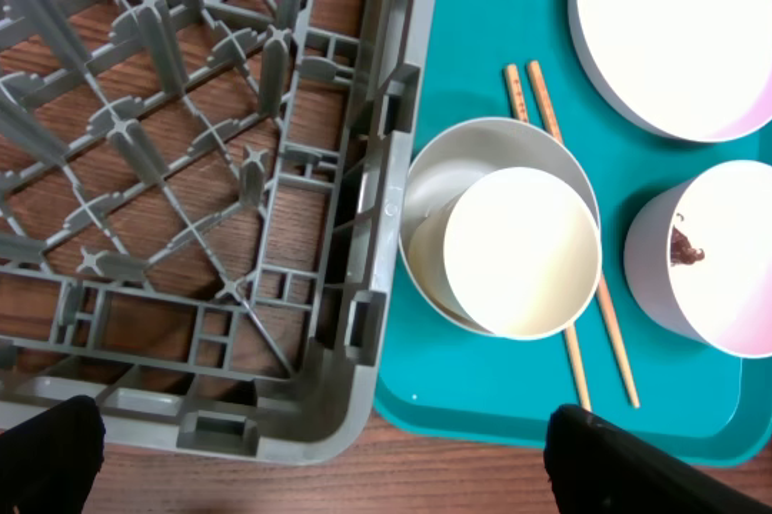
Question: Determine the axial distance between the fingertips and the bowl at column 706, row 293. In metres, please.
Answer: 0.195 m.

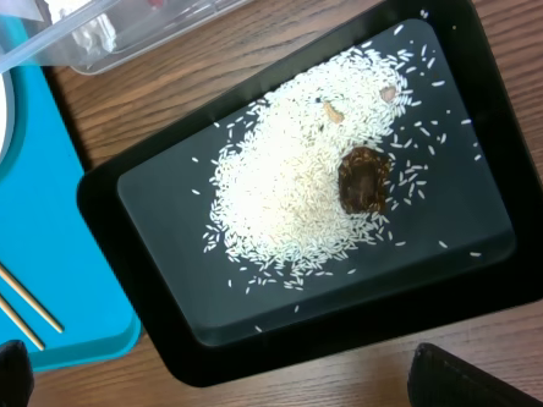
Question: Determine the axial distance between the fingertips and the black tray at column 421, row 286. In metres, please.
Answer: 0.159 m.

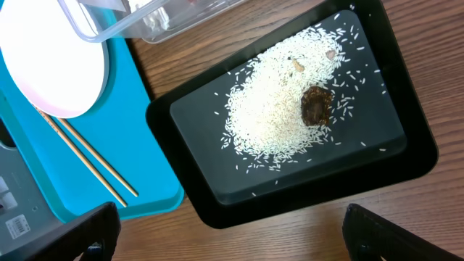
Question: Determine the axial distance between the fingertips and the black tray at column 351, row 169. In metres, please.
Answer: 0.159 m.

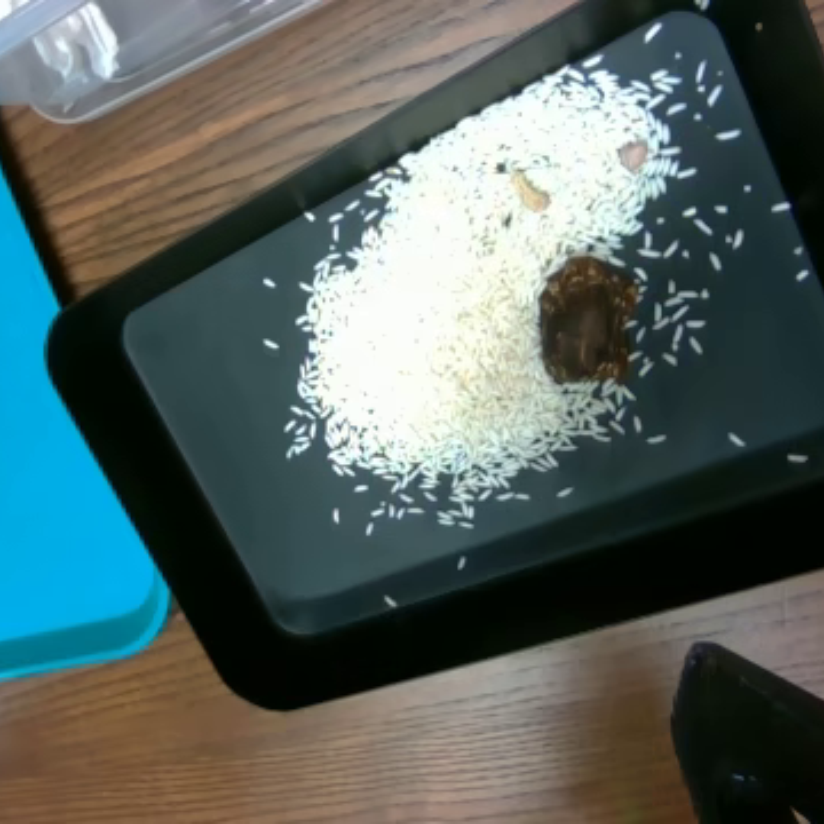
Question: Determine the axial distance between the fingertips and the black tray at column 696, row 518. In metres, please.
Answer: 0.161 m.

